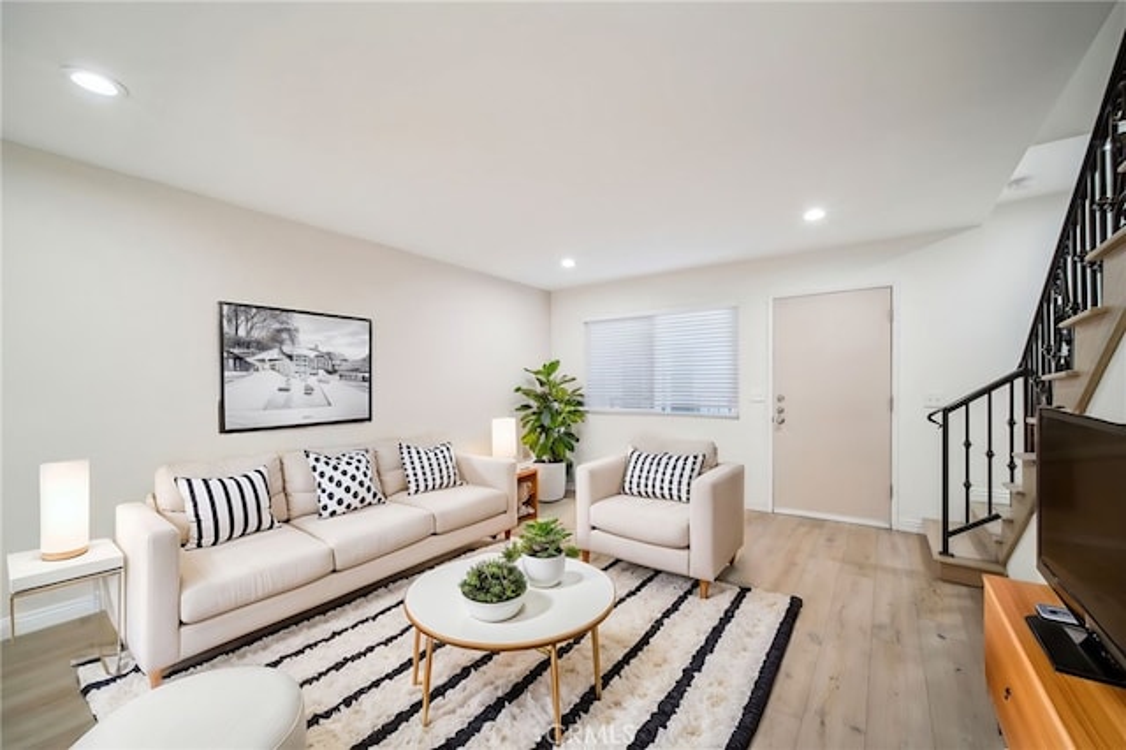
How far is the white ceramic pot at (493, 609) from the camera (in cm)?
169.4
